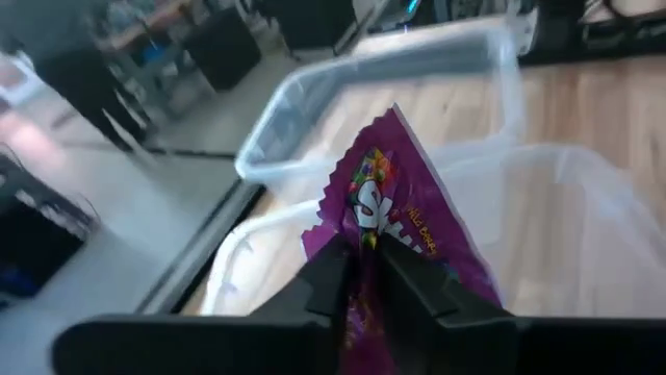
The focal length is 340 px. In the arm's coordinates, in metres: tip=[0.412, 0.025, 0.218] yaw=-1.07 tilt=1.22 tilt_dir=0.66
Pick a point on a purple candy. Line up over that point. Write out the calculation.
Purple candy: at (401, 223)
Going straight down, the gripper lands at: (366, 249)
Error right in the picture ≈ 0.013 m
Error up in the picture ≈ 0.003 m
Picture right, in the arm's axes = (cos(yaw), sin(yaw)) = (cos(-1.07), sin(-1.07)) = (0.480, -0.877)
Picture up, in the arm's axes = (-sin(yaw), cos(yaw)) = (0.877, 0.480)
Move = error right × picture right + error up × picture up = 0.013 × (0.480, -0.877) + 0.003 × (0.877, 0.480) = (0.009, -0.010) m
New position = tip + move = (0.412, 0.025) + (0.009, -0.010) = (0.421, 0.015) m
Length of the move = √(0.009² + (-0.010)²) = 0.013 m
Already lined up (within 0.02 m)? 0.013 < 0.02, so yes
